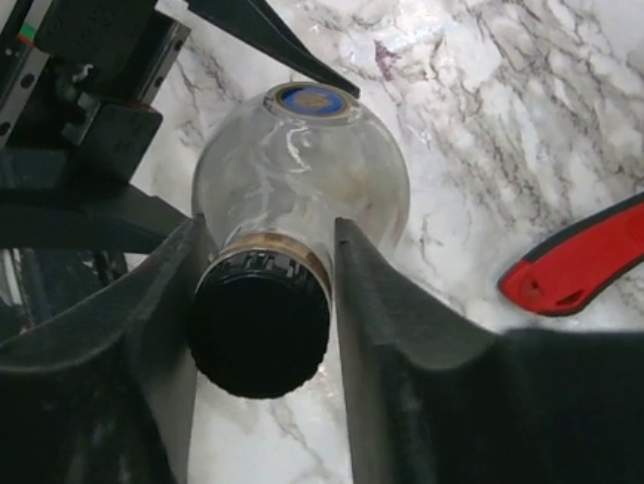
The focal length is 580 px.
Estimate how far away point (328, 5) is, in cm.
38.6
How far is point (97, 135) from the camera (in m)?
0.249
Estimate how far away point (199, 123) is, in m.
0.396
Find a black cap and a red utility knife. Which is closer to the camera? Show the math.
Black cap: at (260, 305), depth ≈ 11.4 cm
Red utility knife: at (561, 275), depth ≈ 31.2 cm
Compare the depths: 11.4 < 31.2
Answer: black cap
